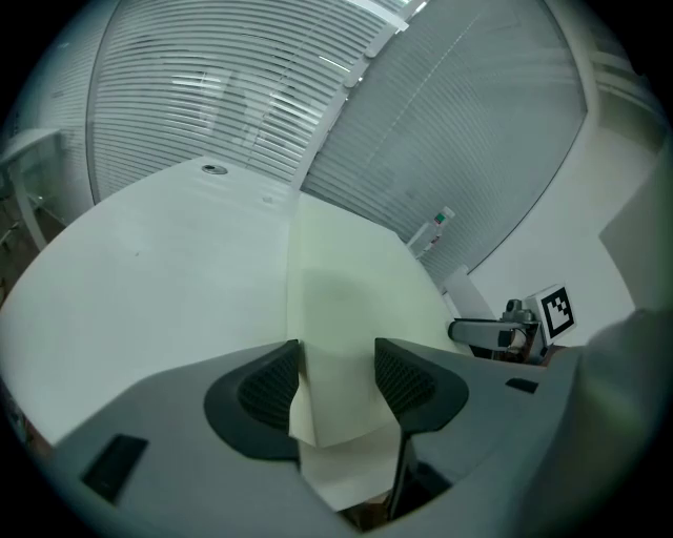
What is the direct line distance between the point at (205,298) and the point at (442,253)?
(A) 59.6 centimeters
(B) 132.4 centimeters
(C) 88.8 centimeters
C
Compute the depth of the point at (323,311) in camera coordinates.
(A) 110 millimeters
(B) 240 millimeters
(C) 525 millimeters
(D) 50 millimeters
A
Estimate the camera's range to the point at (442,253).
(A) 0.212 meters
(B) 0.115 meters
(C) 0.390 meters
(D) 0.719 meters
D
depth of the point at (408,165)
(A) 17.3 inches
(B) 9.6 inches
A
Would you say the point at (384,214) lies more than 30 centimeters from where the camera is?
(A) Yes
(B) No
A
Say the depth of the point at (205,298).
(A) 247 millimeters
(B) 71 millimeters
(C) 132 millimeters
C
